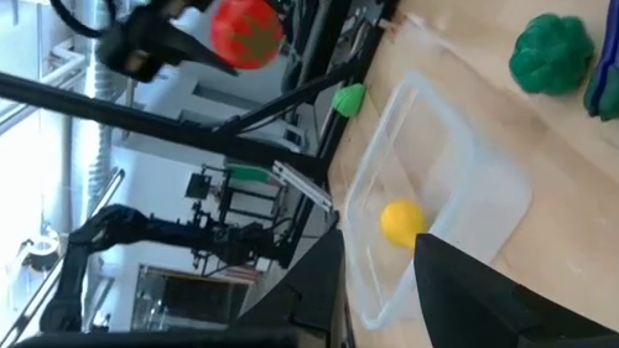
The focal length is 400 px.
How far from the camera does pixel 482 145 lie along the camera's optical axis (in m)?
0.237

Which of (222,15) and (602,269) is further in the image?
(222,15)

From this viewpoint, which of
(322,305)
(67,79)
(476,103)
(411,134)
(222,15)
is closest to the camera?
(322,305)

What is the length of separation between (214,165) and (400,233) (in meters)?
4.645

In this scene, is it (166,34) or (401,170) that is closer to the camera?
(166,34)

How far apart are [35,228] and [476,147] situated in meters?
4.645

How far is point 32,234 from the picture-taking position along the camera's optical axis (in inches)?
154.80

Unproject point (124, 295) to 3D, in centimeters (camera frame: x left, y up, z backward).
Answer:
(193.7, -127.9, -430.5)

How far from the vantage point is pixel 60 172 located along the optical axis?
3.945 meters

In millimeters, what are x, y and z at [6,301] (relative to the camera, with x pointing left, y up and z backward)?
(2672, -1132, -3677)

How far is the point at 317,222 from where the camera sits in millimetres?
860

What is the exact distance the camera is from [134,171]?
4.708 metres

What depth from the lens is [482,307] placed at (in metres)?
0.066

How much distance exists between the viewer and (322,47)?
103.7 centimetres

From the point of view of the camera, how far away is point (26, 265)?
12.650 feet

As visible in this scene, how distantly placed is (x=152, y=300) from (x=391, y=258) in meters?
4.413

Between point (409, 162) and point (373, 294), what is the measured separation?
186 mm

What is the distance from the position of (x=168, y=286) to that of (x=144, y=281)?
0.826ft

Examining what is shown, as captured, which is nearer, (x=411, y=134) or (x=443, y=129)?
(x=443, y=129)

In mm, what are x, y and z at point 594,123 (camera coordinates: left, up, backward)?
(-171, 31, -229)

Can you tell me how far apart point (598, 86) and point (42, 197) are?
4678mm

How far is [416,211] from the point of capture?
1.229ft

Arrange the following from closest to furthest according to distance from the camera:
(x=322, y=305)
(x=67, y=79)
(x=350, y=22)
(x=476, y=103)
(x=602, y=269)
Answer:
(x=322, y=305)
(x=602, y=269)
(x=476, y=103)
(x=350, y=22)
(x=67, y=79)
